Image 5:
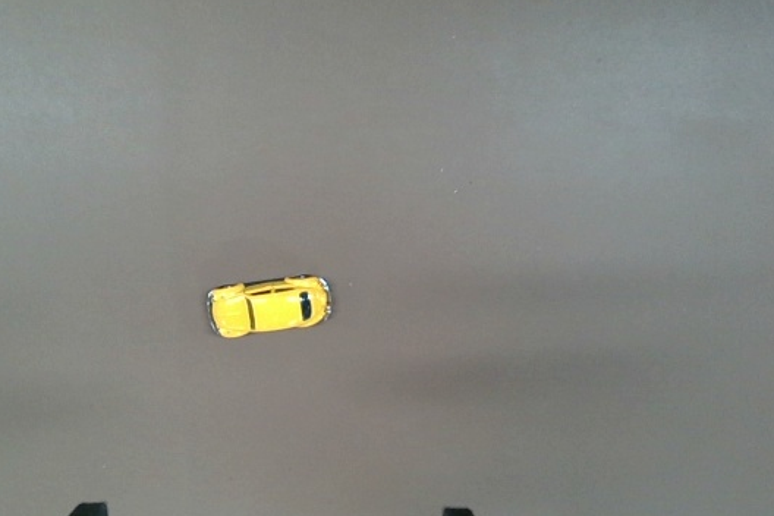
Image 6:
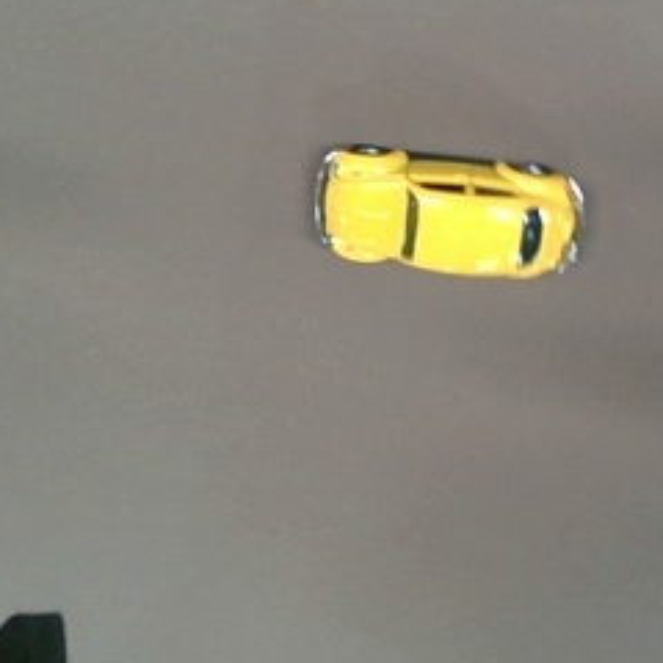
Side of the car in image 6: right.
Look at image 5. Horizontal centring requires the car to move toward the right.
